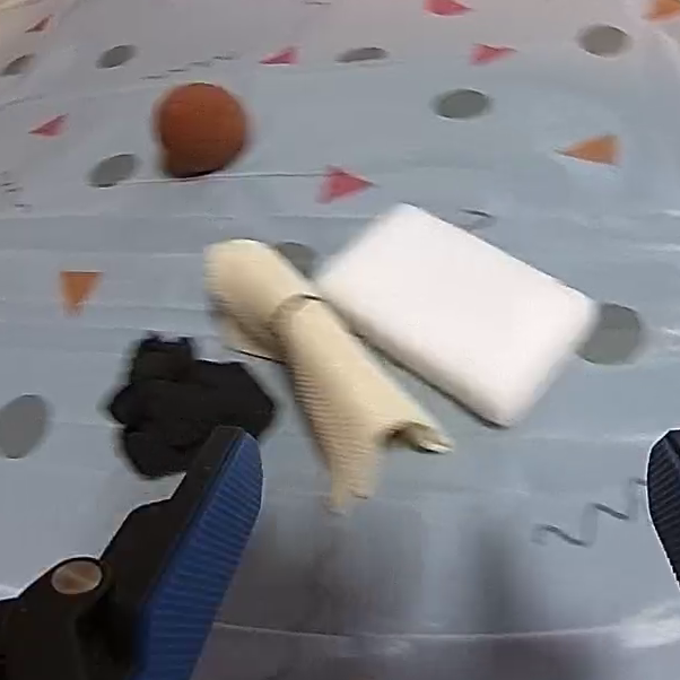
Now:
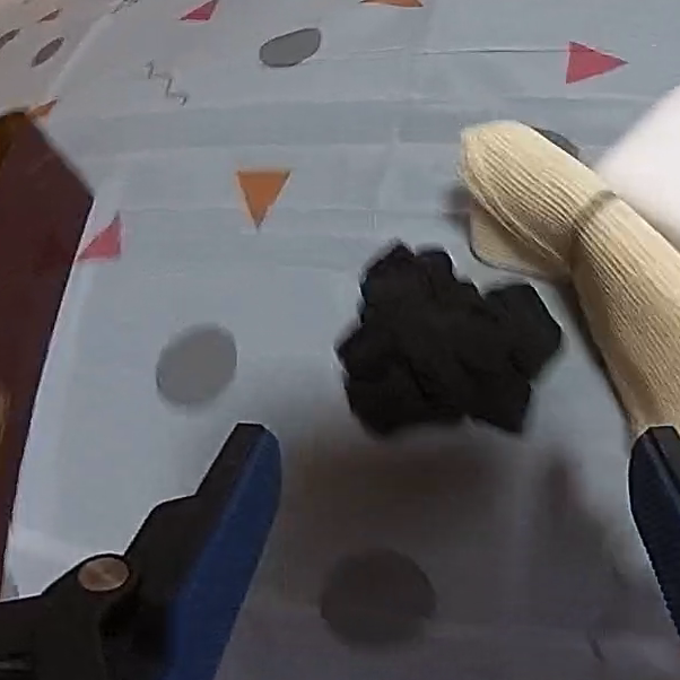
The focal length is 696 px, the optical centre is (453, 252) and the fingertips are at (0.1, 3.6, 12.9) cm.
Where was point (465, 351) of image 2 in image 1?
[196, 416]
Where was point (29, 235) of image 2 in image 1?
out of view
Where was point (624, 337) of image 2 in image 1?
[309, 406]
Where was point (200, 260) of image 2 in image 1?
[28, 343]
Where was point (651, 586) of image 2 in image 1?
[337, 597]
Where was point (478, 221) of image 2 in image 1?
[225, 317]
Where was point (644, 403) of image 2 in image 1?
[327, 457]
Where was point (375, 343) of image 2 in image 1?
[132, 409]
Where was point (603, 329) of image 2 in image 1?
[303, 401]
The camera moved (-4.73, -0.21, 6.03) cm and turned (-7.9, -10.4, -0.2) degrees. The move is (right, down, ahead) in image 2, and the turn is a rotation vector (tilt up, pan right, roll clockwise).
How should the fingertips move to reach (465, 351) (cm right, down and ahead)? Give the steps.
Match in image 1: (196, 416)
Lens distortion: too large to triangulate
Depth by eye ~ 16.3 cm
Right of the camera = (x - centre x) * depth / focal length = (465 - 453) * 16.3 / 696 = 0.3 cm
Down from the camera = (y - centre y) * depth / focal length = (351 - 252) * 16.3 / 696 = 2.3 cm
From the fingertips = (right, down, depth) - fingertips = (0.3, 2.3, 16.3) - (0.1, 3.6, 12.9) = (0.2, -1.3, 3.4) cm
Would closing now pinch that exact spot? no
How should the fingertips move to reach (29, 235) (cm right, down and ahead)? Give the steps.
Match in image 1: out of view, so can't triangulate
Depth by eye ~ 23.2 cm
Right of the camera ~ -16.3 cm
Down from the camera ~ -0.7 cm
From the fingertips = (right, down, depth) - fingertips = (-16.3, -0.7, 23.2) - (0.1, 3.6, 12.9) = (-16.4, -4.3, 10.3) cm
Would closing now pinch that exact spot? no
